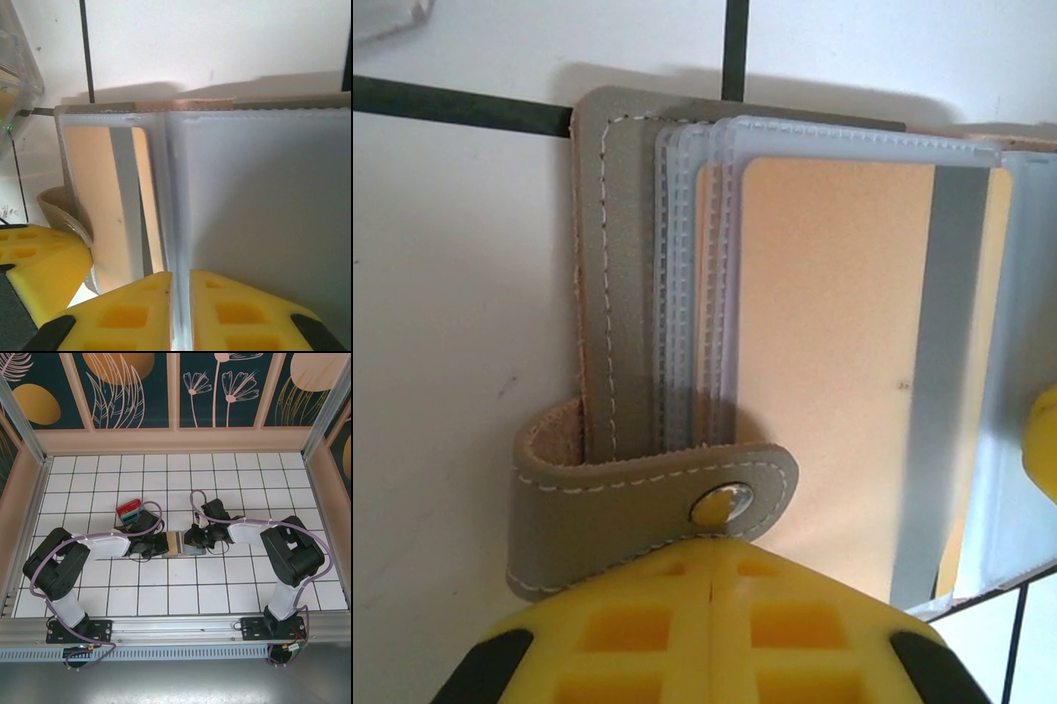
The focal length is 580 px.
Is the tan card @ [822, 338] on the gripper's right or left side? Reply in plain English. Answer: Aligning the TCP with the tan card @ [822, 338] requires a shift to the right.
